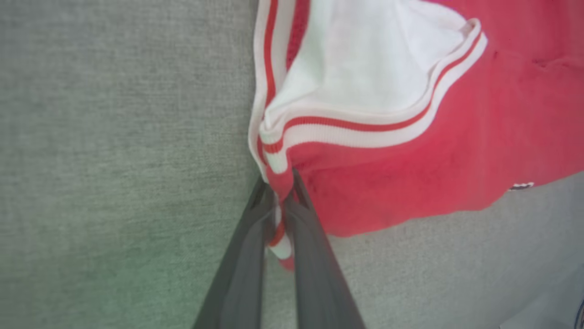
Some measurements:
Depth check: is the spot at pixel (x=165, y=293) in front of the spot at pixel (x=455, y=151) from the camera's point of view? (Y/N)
Y

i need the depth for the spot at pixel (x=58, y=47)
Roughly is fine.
Looks like 8cm.

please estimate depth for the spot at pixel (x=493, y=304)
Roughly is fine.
19cm, roughly.

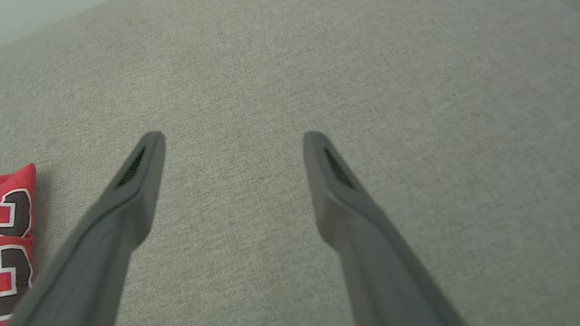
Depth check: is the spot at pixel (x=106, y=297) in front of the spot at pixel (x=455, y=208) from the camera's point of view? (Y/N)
Y

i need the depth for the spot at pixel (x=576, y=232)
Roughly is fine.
Looks like 21cm.

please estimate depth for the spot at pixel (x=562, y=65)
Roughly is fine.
25cm, roughly.

